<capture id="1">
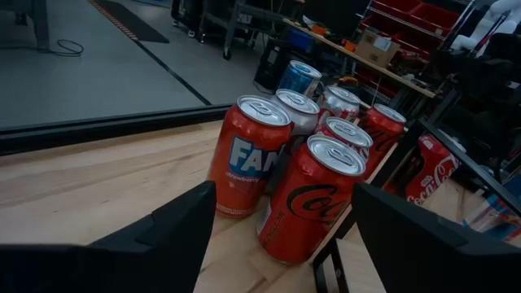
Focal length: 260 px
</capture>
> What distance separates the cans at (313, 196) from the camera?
about 219 millimetres
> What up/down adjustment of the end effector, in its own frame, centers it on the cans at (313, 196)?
56 millimetres down
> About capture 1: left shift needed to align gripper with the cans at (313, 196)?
no
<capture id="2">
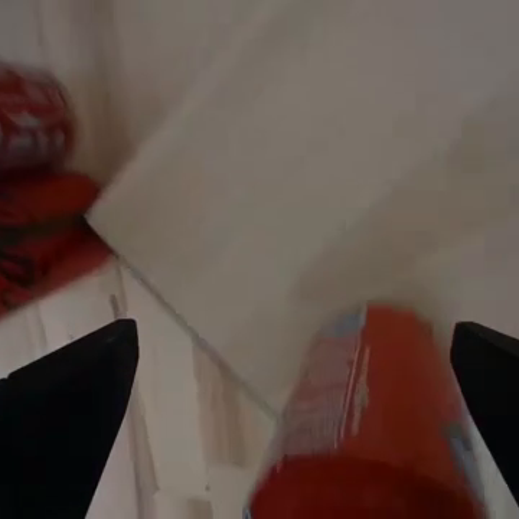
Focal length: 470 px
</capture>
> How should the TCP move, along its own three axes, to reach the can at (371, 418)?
21 millimetres to the right, 28 millimetres down, 9 millimetres forward
